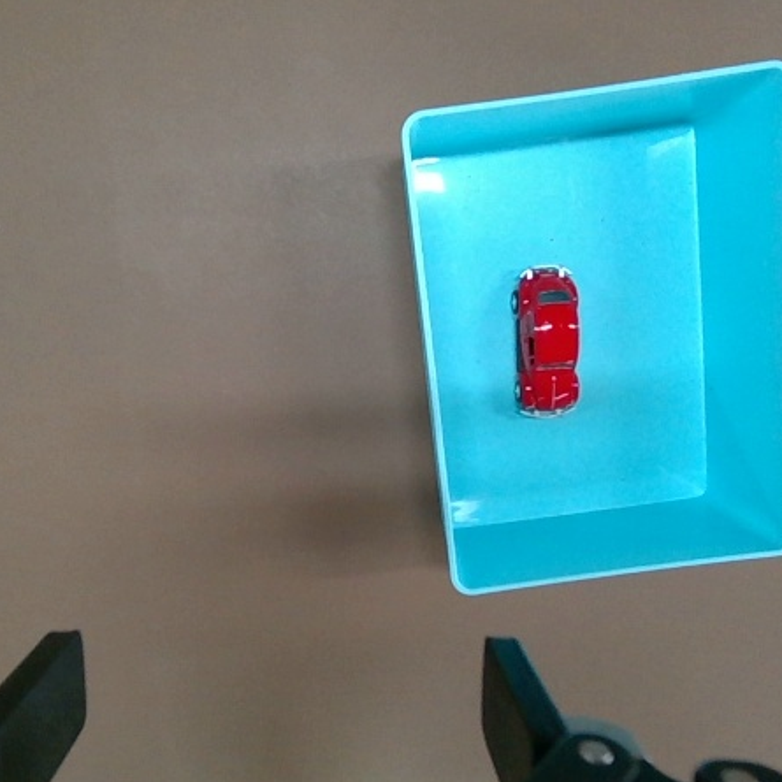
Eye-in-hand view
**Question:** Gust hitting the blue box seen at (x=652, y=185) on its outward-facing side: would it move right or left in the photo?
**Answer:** left

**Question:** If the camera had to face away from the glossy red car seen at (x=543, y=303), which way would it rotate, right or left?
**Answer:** left

